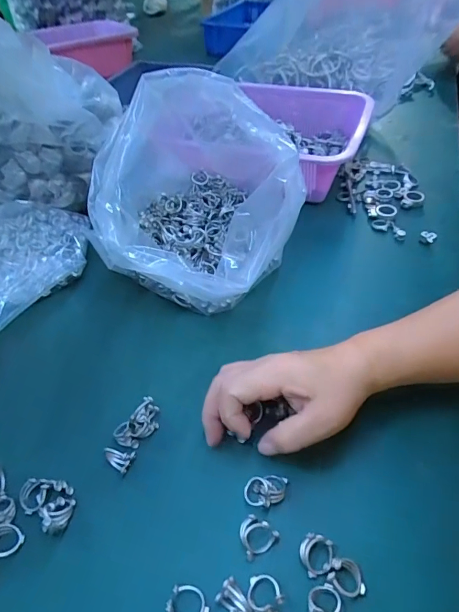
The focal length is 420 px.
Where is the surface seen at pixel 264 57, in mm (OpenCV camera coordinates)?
(60, -423, 711)

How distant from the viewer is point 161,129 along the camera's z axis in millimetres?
428

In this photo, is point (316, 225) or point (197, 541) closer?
point (197, 541)

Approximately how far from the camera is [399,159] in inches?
24.06

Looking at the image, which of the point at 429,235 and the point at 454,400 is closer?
the point at 454,400

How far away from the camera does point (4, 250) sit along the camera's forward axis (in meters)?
0.466

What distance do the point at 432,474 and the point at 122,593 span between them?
23.2 cm

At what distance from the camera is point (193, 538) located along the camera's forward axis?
0.300 meters

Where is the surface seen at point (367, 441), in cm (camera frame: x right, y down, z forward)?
(10.6, 10.5, 32.1)

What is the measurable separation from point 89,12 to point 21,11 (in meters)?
0.164

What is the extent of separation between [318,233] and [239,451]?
11.76 inches

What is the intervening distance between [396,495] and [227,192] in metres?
0.358

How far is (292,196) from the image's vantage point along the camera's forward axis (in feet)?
1.290

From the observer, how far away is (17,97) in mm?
412

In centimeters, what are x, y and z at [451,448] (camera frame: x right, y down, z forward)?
(16.9, 10.8, 31.7)

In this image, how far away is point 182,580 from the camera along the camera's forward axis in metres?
0.287

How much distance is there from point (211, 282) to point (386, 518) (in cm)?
22.8

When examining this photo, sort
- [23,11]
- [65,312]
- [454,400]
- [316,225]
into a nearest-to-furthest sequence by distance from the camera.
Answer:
[454,400] < [65,312] < [316,225] < [23,11]

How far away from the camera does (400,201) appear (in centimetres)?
54.2

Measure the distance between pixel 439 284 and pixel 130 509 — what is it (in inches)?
14.77

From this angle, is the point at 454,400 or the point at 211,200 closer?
the point at 454,400

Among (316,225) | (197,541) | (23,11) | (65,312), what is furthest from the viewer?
(23,11)

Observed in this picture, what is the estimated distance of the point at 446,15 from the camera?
761mm
